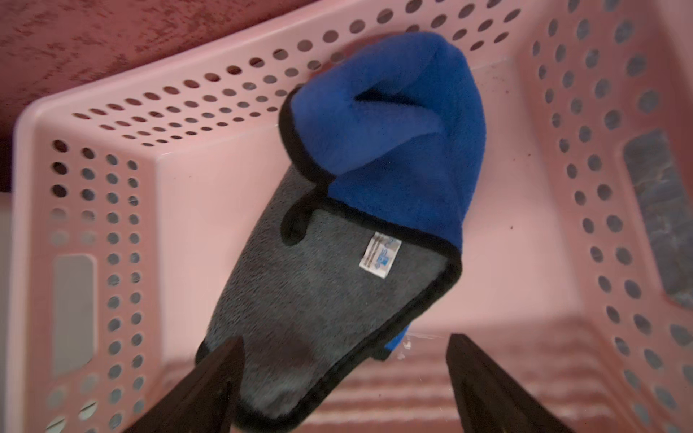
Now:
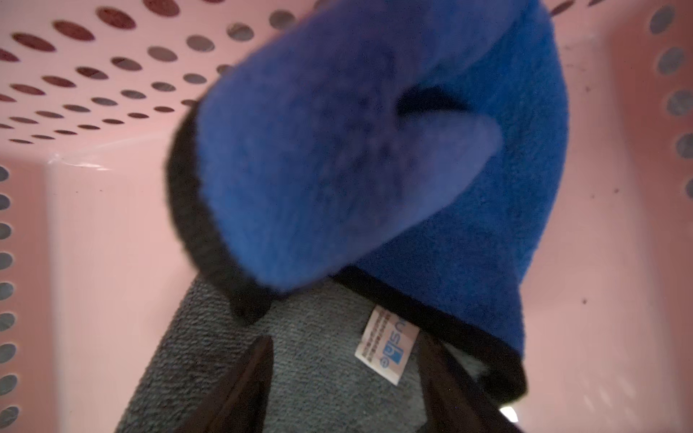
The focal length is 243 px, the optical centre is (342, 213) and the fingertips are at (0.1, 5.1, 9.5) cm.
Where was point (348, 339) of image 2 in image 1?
[355, 259]
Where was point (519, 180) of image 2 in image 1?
[458, 148]
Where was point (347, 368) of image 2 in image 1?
[355, 278]
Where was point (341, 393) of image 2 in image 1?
[352, 294]
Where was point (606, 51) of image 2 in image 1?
[516, 67]
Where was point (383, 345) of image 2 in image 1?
[377, 257]
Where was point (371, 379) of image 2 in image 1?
[370, 282]
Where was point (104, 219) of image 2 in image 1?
[190, 195]
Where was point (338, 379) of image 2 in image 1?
[349, 286]
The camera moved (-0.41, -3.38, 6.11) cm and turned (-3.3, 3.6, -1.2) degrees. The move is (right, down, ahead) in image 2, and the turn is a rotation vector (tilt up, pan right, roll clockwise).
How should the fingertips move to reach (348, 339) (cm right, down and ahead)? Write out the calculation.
Match in image 1: (355, 259)
Lens distortion: small
With the camera's turn undone = (355, 259) rotated by (3.3, -3.6, 1.2) degrees = (339, 245)
Parallax in y = 245 - 339 = -94 px
Pixels from centre = 245 - 213 = 32 px
Depth = (focal length · move down - pixels from centre · move ahead) / parallax = (243 · (-3.38) - 32 · 6.11) / (-94) = (-821.34 - 195.52) / (-94) = -1016.86 / (-94) = 10.8 cm
Right of the camera ≈ 0.3 cm
Down from the camera ≈ 5.3 cm
Offset = (right, down, depth) - fingertips = (0.3, 5.3, 10.8) - (0.1, 5.1, 9.5) = (0.2, 0.2, 1.3) cm
Between the fingers? maybe
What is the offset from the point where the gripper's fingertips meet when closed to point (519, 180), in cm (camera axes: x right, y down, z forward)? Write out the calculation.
Match in image 1: (458, 148)
Lens distortion: small
With the camera's turn undone = (458, 148) rotated by (3.3, -3.6, 1.2) degrees = (443, 137)
Parallax in x = 443 - 519 = -76 px
Pixels from centre = 443 - 342 = 101 px
Depth = (focal length · move right - pixels from centre · move ahead) / parallax = (243 · (-0.41) - 101 · 6.11) / (-76) = (-99.63 - 617.11) / (-76) = -716.74 / (-76) = 9.4 cm
Right of the camera = (x - centre x) · depth / focal length = (519 - 342) · 9.4 / 243 = 6.8 cm
Down from the camera = (y - centre y) · depth / focal length = (180 - 213) · 9.4 / 243 = -1.3 cm
Offset = (right, down, depth) - fingertips = (6.8, -1.3, 9.4) - (0.1, 5.1, 9.5) = (6.7, -6.4, -0.1) cm
Between the fingers? no
